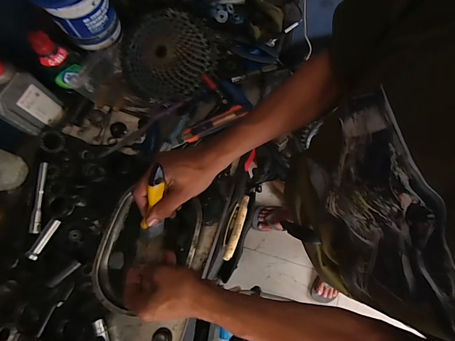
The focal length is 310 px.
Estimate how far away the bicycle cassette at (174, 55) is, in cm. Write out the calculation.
Opposite edges: (121, 55), (217, 55)
True size ≈ 18.9 cm
Size in the image = 217 - 121 = 96 px
Distance from the camera = focal length × true size / size in the image = 310 × 18.9 / 96 = 61.0 cm
